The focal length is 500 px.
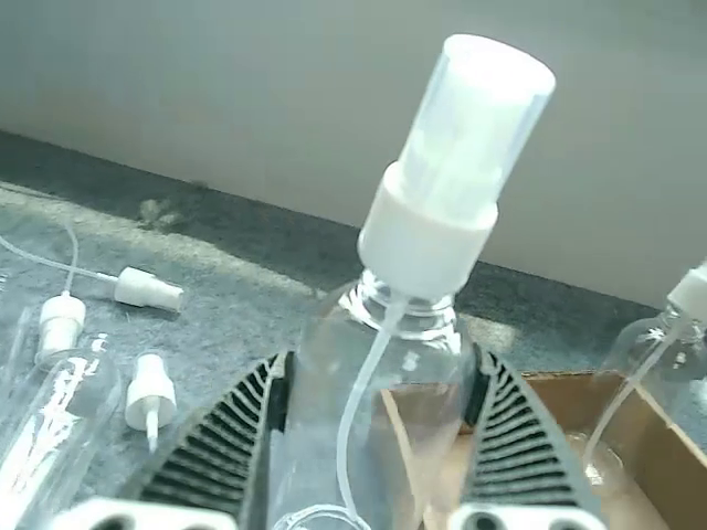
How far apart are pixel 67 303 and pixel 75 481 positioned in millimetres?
107

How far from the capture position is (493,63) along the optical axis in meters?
0.07

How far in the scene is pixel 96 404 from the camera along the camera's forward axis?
0.833 feet

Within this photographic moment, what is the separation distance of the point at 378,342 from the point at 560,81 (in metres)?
0.36

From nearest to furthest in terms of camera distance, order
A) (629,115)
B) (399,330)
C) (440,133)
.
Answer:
(440,133) → (399,330) → (629,115)

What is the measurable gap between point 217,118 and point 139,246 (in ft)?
0.49

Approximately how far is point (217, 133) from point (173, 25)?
0.10m

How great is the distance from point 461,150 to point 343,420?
0.06 meters

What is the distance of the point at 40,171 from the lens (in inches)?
18.11

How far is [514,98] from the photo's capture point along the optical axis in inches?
2.74

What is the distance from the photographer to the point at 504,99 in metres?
0.07

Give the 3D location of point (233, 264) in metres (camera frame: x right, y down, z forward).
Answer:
(-0.103, -0.001, 0.388)

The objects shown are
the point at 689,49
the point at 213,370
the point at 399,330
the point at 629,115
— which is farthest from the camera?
the point at 629,115

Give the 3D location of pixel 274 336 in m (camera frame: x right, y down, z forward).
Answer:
(-0.060, 0.046, 0.324)

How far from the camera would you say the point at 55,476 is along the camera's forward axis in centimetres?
21.8

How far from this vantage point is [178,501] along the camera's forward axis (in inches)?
2.98

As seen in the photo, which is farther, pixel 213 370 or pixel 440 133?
pixel 213 370

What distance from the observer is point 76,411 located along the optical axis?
0.25 metres

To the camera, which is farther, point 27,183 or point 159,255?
point 27,183

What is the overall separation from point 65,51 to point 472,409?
52.6 cm

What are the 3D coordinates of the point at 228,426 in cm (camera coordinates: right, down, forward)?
(-2.5, 2.9, 9.1)

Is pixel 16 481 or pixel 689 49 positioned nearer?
pixel 16 481

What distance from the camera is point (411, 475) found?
0.11 metres
